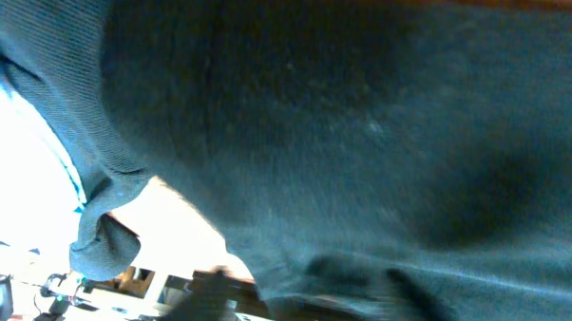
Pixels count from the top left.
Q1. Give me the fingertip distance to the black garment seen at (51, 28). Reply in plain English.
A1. The gap between the jaw tips and the black garment seen at (51, 28) is about 89mm.

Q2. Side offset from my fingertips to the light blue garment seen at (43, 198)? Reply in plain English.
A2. Lining my fingers up with the light blue garment seen at (43, 198) takes a sideways move of 135mm left.

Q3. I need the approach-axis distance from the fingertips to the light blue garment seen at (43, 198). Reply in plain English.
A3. The gripper's remaining advance to be level with the light blue garment seen at (43, 198) is 65mm.

